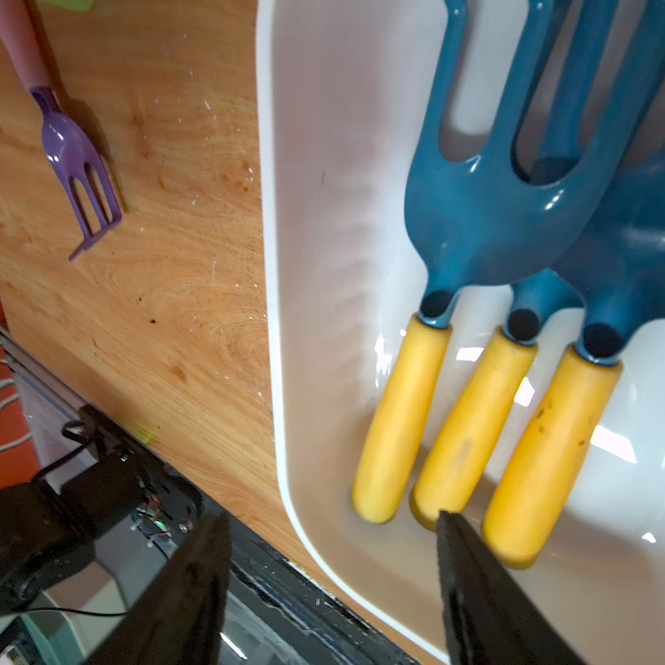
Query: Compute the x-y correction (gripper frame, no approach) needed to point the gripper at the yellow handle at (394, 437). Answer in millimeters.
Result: right 24 millimeters, then down 34 millimeters
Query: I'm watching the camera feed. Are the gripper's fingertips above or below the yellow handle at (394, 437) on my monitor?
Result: below
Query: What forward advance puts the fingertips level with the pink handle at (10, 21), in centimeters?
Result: 24 centimeters
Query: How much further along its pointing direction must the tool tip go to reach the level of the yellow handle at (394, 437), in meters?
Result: 0.07 meters
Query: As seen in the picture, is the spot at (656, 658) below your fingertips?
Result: yes
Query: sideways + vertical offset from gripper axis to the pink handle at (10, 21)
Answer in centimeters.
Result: left 23 centimeters, then up 15 centimeters
